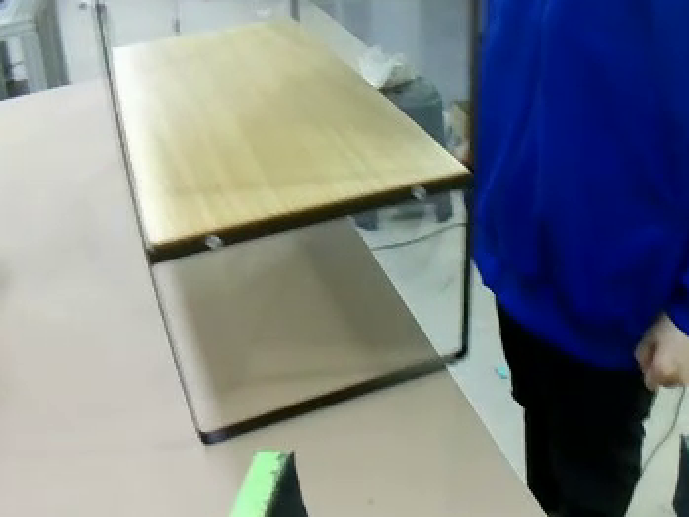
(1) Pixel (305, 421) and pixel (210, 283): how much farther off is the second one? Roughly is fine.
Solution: About 14 cm
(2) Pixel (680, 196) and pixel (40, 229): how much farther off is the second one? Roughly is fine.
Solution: About 21 cm
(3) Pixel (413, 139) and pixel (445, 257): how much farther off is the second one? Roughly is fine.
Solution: About 168 cm
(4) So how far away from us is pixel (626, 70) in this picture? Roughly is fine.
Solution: About 50 cm
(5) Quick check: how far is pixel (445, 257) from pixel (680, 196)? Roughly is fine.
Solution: About 164 cm
